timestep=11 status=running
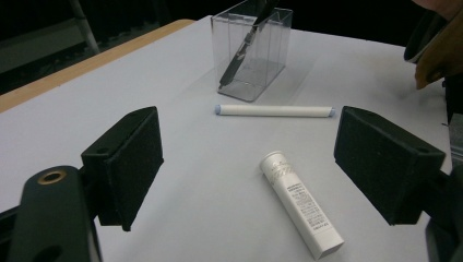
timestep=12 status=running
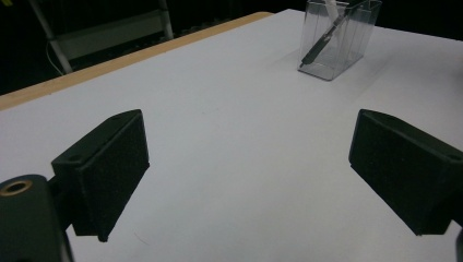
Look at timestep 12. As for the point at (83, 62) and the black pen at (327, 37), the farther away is the point at (83, 62).
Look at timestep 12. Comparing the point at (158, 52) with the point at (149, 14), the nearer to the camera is the point at (158, 52).
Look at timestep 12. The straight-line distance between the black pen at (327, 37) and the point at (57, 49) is 64.6 in.
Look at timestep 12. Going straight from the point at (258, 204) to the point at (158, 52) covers 16.7 in.
